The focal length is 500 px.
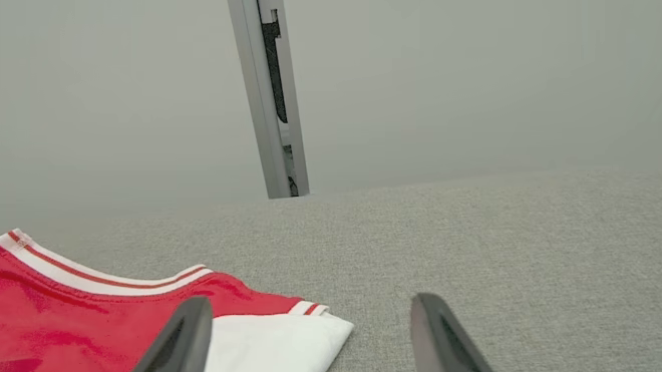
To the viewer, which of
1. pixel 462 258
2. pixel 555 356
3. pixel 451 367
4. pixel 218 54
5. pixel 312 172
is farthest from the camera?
pixel 312 172

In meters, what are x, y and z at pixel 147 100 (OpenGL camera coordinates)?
(-0.259, 0.119, -0.689)

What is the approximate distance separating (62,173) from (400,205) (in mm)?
562

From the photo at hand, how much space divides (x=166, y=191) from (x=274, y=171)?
0.556 ft

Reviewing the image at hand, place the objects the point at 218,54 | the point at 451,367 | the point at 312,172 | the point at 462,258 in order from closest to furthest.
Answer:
the point at 451,367 → the point at 462,258 → the point at 218,54 → the point at 312,172

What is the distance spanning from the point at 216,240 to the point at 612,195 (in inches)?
12.44

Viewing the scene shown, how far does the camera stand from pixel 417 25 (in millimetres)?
666

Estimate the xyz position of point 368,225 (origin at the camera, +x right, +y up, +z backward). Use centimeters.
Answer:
(2.8, -3.1, -38.2)

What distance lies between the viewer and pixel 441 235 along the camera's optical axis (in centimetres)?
35.7

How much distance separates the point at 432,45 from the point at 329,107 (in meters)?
0.159

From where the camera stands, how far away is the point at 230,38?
2.178 ft

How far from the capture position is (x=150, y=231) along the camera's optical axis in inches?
16.28

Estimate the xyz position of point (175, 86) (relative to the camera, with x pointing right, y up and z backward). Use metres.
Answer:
(-0.218, 0.137, -0.684)

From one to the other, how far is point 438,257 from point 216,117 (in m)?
0.467

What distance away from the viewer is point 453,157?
2.431 feet

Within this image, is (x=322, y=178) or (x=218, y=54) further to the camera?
(x=322, y=178)

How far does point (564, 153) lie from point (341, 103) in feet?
1.084

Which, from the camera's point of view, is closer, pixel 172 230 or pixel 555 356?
pixel 555 356

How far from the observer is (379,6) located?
0.656 m

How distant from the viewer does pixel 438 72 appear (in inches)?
27.19

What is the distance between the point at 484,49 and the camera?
0.678 m

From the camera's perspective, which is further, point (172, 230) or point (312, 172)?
point (312, 172)

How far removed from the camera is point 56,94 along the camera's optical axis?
682mm
